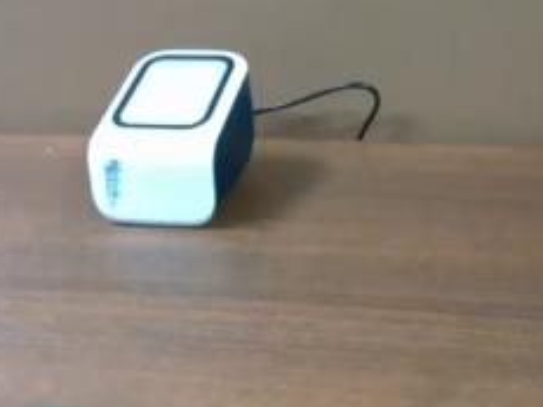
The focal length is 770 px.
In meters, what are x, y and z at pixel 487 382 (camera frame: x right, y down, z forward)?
(0.106, 0.088, 0.363)

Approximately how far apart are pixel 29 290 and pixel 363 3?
1.054 ft

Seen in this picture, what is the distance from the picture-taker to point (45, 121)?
2.468 feet

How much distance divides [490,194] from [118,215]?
25.9cm

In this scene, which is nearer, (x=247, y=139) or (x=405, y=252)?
(x=405, y=252)

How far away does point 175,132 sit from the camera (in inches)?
20.98

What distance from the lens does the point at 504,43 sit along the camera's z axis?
586 mm

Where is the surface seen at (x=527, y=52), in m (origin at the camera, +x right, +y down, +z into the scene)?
(0.205, -0.121, 0.583)

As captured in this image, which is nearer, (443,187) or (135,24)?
(443,187)

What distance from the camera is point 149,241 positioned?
53.3 centimetres

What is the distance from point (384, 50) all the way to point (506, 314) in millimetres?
284

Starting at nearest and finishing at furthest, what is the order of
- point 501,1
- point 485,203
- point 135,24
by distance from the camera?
point 485,203, point 501,1, point 135,24

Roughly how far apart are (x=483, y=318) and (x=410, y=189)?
0.539 ft

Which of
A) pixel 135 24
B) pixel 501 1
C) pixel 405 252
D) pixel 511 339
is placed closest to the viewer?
pixel 511 339

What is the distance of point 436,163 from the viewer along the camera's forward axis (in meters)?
0.587

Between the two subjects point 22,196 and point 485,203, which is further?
point 22,196

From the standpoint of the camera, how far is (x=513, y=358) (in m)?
0.376

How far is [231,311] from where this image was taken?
17.62 inches

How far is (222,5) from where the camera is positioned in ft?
2.117

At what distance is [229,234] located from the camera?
20.85 inches

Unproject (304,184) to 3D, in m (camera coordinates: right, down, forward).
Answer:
(0.027, -0.014, 0.583)

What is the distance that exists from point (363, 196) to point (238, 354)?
0.597ft

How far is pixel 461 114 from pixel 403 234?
17.2cm
